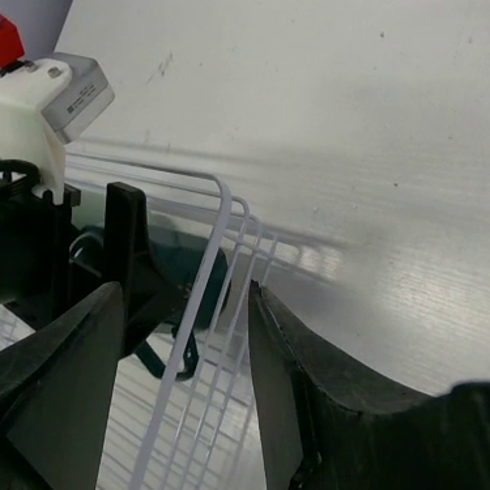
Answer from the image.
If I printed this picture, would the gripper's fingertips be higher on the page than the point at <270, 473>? Yes.
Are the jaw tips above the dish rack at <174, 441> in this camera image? Yes.
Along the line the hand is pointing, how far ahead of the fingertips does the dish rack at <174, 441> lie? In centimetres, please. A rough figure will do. 6 centimetres.
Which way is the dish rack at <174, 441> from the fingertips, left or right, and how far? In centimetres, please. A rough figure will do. Left 2 centimetres.
